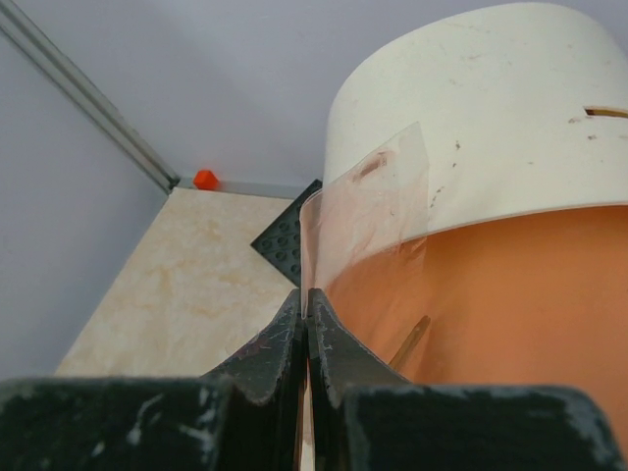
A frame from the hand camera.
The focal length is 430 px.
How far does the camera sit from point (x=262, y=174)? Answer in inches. 25.1 in or so.
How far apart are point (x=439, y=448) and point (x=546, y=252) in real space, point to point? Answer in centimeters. Somewhere around 22.2 cm.
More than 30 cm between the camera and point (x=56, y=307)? yes
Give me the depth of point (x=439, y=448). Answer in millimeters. Maybe 30 mm.
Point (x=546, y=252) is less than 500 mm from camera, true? yes
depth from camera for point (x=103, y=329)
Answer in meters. Roughly 0.594 m.
